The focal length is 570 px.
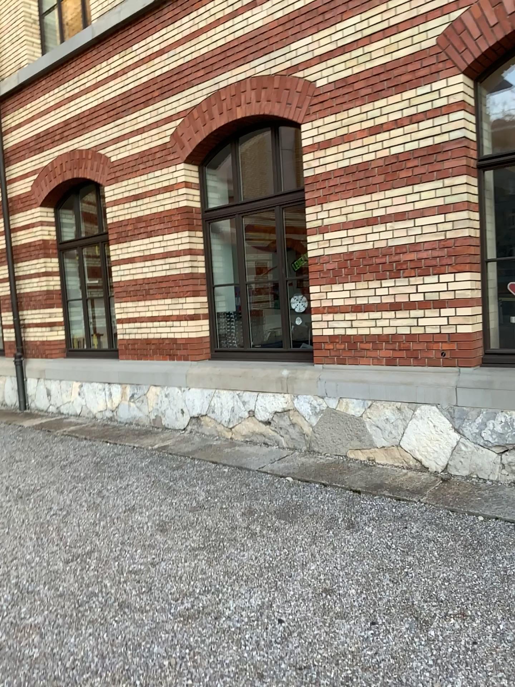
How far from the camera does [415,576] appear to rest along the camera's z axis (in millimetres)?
3139

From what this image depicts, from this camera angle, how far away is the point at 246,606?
2.97 m

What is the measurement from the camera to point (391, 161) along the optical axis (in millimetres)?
4988

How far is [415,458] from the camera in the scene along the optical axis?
193 inches

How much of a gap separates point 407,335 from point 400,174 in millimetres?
1394

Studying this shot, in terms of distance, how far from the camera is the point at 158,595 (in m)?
3.17

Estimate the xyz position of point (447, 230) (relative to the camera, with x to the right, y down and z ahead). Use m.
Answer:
(1.58, -0.87, 4.70)

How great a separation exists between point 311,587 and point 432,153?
3.52 metres

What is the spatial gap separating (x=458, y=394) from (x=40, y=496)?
367 centimetres

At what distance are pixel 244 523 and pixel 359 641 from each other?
1.59 m

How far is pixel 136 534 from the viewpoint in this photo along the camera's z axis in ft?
13.3

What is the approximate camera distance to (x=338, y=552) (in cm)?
351

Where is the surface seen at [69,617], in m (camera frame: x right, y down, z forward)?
(-0.99, 1.49, 3.02)

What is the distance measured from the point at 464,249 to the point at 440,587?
2689mm

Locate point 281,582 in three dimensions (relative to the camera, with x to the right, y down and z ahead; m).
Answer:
(0.14, 1.38, 3.19)

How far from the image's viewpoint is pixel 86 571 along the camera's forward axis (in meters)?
3.54

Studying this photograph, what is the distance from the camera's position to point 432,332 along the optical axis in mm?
4809
